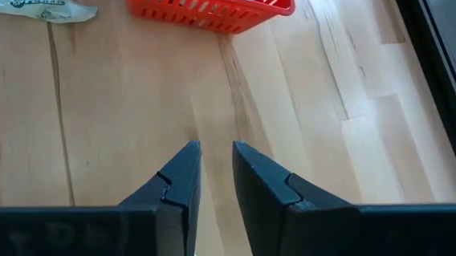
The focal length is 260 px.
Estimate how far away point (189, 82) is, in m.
0.20
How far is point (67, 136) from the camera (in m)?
0.16
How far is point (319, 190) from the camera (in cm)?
6.7
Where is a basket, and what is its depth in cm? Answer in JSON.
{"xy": [207, 3], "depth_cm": 16.2}
